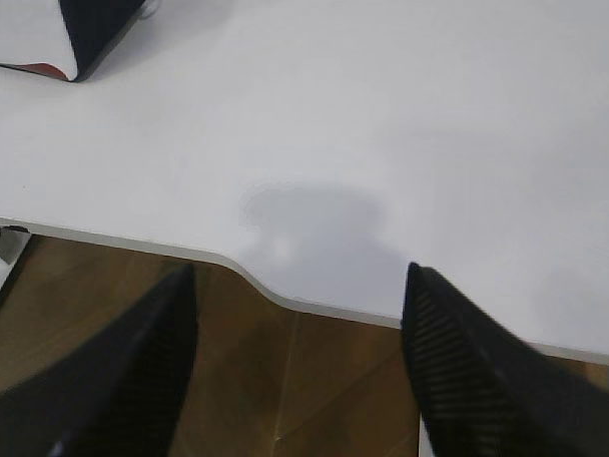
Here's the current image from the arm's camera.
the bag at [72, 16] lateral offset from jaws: Left: 0.18 m
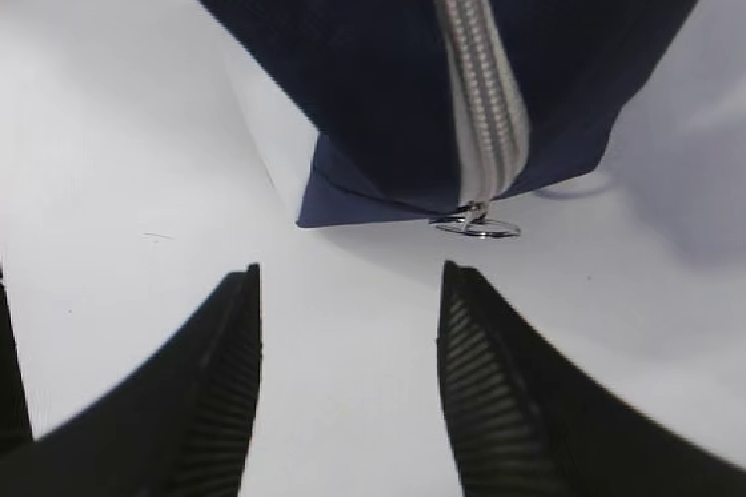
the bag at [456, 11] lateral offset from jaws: Right: 0.02 m
